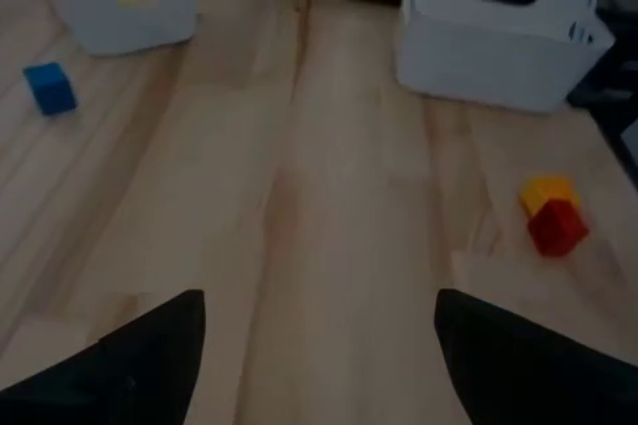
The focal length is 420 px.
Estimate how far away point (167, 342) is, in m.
0.081
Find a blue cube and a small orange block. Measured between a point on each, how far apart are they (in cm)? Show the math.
Blue cube: pixel (47, 80), depth ~ 34.8 cm
Small orange block: pixel (546, 188), depth ~ 34.1 cm
Offset across the image ~ 42.0 cm
Depth offset = 34.8 - 34.1 = 0.7 cm
Distance = sqrt(offset across the image**2 + depth offset**2) = sqrt(42.0**2 + 0.7**2) = 42.0 cm
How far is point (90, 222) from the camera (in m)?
0.299
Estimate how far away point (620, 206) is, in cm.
37.4
